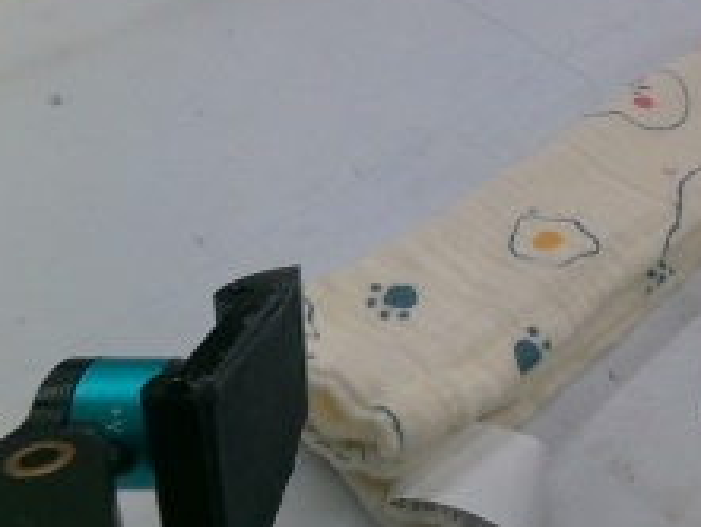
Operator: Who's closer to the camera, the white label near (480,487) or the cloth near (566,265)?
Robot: the white label
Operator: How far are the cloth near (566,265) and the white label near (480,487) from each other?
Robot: about 2.9 inches
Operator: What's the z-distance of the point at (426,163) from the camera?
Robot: about 10.9 inches
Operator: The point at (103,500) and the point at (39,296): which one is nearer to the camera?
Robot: the point at (103,500)
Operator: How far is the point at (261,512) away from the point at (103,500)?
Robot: about 1.1 inches
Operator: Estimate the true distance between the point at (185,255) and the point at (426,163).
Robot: about 3.9 inches
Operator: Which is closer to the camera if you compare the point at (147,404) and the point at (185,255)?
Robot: the point at (147,404)
